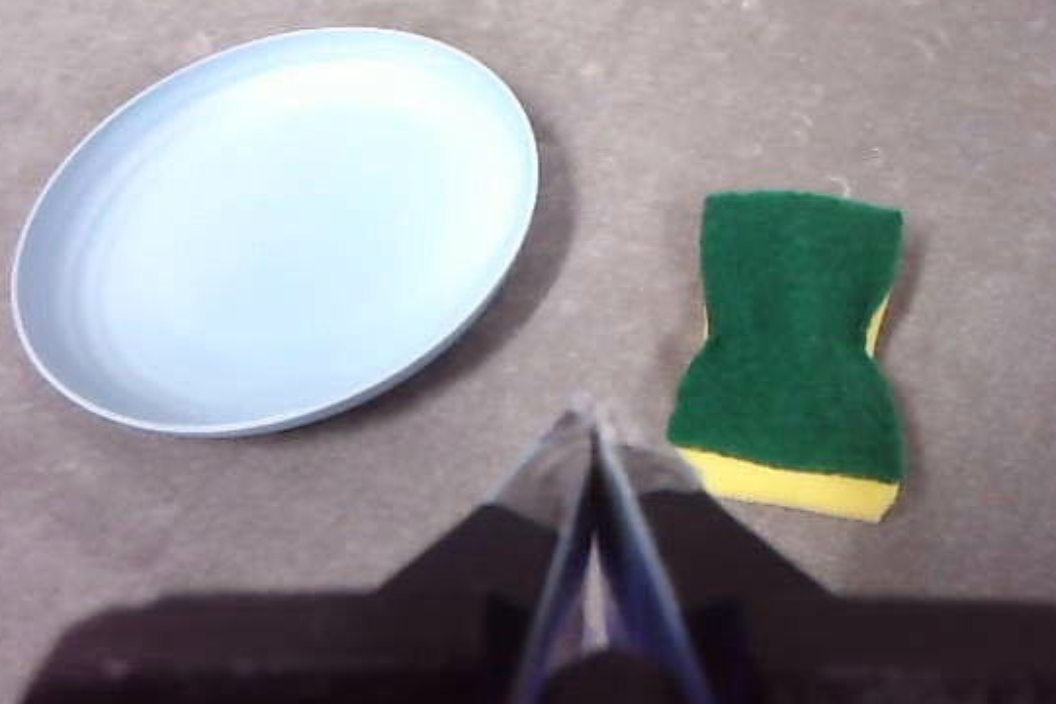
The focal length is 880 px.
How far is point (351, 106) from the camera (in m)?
0.396
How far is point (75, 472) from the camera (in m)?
0.307
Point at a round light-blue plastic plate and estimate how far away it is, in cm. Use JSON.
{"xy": [278, 227], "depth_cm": 35.9}
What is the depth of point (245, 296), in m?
0.339
